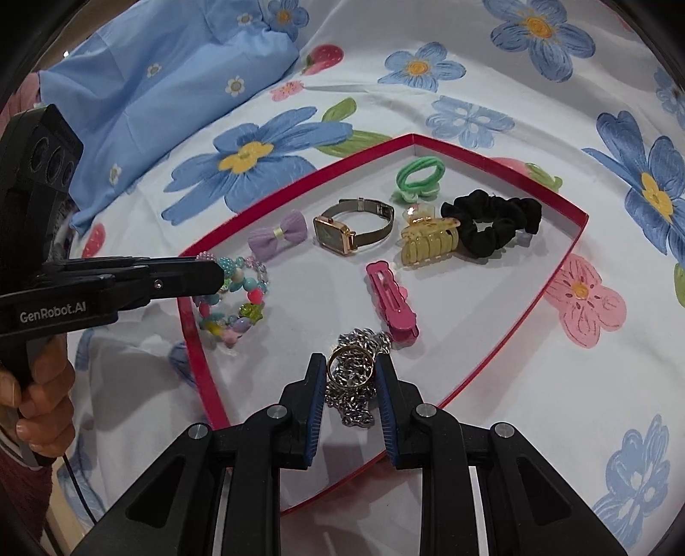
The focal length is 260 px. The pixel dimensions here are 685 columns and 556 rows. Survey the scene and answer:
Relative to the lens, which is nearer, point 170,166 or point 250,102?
point 170,166

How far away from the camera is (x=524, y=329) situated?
0.433ft

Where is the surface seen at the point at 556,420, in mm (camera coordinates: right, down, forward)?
(115, 70, 98)

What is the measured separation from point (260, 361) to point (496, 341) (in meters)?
0.141

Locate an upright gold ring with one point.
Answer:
(350, 364)

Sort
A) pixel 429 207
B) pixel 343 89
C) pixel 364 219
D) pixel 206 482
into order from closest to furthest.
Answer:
pixel 206 482, pixel 429 207, pixel 364 219, pixel 343 89

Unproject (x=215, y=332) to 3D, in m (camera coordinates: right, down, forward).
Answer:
(-0.090, 0.027, 0.162)

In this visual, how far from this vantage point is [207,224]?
0.236m

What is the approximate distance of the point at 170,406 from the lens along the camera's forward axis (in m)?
0.118

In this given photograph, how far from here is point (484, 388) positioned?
0.392 ft

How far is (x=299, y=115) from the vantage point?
35.0 centimetres

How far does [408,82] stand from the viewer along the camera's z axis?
1.040ft

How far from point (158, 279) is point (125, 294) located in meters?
0.026

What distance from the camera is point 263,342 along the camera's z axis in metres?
0.161

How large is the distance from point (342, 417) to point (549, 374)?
120 millimetres

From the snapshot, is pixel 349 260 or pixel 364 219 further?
pixel 364 219

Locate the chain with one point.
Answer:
[355, 398]

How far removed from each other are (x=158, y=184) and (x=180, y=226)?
0.183m

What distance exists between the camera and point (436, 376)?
0.424 feet
